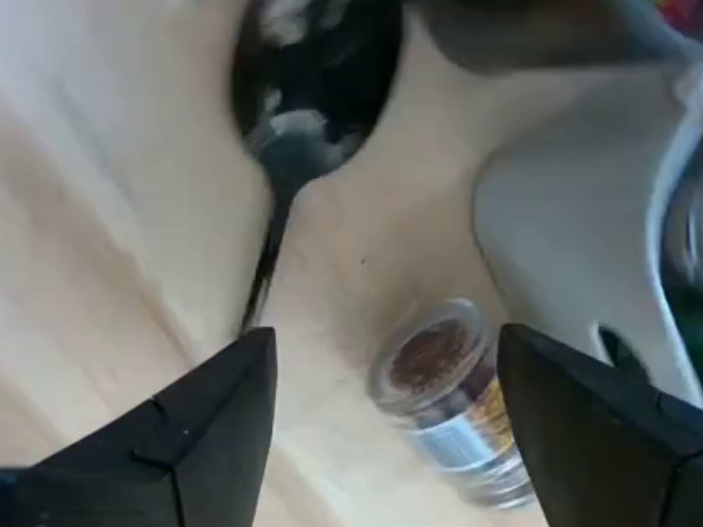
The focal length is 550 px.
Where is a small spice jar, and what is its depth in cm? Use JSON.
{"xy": [434, 384], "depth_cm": 14.6}
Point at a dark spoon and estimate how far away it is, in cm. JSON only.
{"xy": [310, 86], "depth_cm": 13.6}
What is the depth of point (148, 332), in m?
0.153
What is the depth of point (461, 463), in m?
0.148
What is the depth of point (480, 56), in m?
0.154
